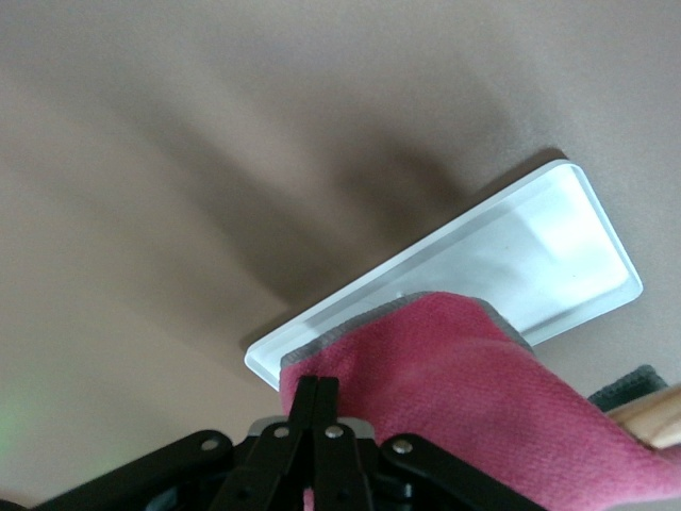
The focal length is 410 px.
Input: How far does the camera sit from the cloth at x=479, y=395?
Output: 16.0 cm.
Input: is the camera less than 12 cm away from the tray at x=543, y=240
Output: No.
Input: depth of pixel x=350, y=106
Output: 20.5 cm.
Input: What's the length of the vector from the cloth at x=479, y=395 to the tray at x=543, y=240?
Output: 11.7 cm.
